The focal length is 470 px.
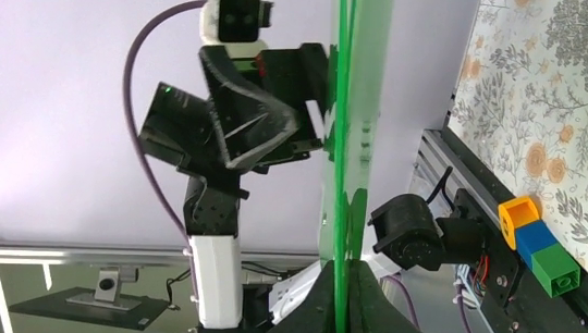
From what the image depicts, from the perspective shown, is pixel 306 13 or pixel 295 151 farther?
pixel 306 13

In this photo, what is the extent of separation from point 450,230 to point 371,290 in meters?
0.52

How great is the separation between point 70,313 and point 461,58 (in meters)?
0.81

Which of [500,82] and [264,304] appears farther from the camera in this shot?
[264,304]

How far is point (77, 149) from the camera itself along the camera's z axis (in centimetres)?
85.4

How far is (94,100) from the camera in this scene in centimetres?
81.9

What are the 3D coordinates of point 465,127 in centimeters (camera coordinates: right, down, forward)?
(26.4, -6.0, 70.4)

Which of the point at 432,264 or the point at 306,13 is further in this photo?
the point at 306,13

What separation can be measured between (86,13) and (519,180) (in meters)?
0.66

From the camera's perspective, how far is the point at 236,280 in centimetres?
58.7

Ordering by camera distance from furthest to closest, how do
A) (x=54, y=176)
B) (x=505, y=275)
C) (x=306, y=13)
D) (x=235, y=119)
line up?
(x=54, y=176) → (x=306, y=13) → (x=505, y=275) → (x=235, y=119)

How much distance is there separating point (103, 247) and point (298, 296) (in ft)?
1.60

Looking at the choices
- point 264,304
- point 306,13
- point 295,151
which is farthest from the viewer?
point 306,13

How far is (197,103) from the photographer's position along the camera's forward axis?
18.48 inches

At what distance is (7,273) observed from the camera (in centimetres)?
268.2

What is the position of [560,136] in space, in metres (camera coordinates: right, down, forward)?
(0.283, -0.033, 0.473)

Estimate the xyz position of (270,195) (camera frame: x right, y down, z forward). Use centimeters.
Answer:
(-4.2, 5.6, 91.0)

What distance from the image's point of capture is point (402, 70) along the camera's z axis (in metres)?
0.82

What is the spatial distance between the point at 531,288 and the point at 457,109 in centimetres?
33.8

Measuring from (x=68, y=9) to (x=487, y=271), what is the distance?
0.71 meters

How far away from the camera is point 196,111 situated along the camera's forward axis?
46.7 cm

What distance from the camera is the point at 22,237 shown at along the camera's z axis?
922 mm

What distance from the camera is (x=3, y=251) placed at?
2.975 ft
